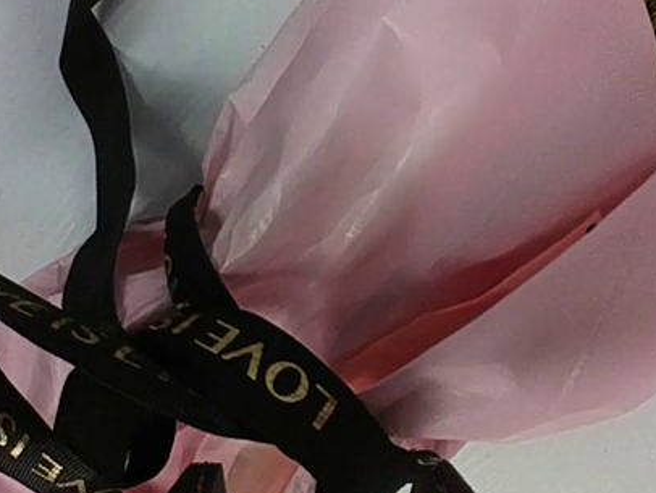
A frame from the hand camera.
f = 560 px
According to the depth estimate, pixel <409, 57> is 125 mm from the camera.
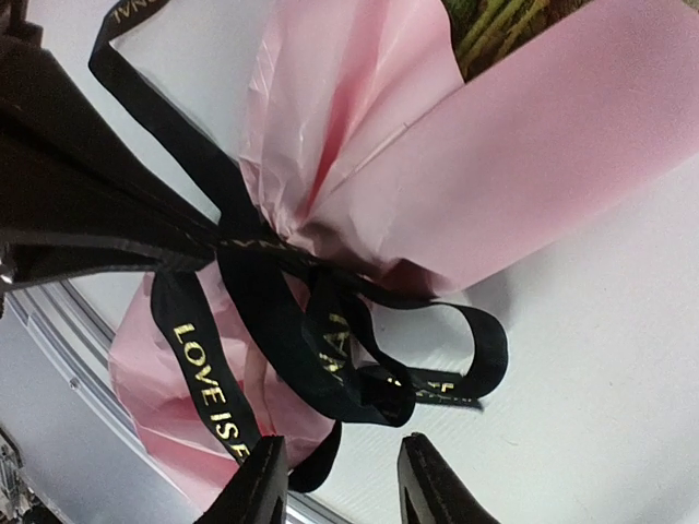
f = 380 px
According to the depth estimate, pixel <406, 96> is 123 mm from the camera.
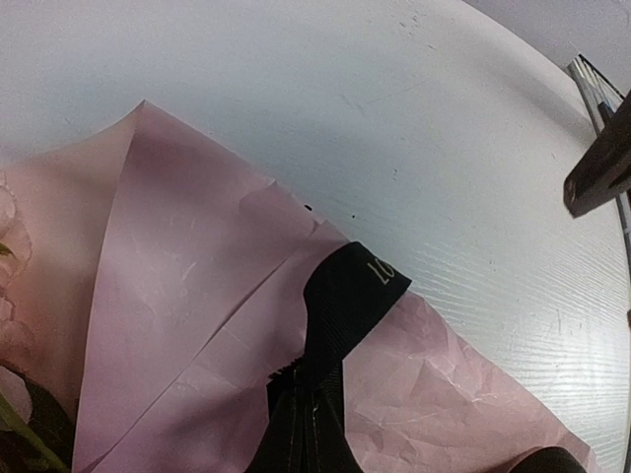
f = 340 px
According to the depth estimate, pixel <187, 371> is 96 mm from the camera.
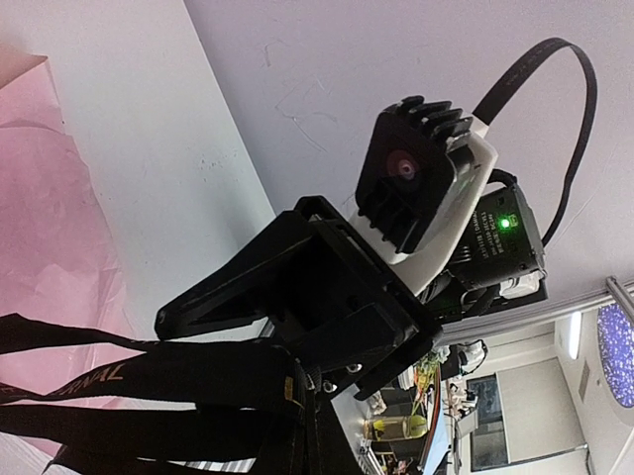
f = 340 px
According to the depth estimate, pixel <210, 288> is 127 mm from the camera.
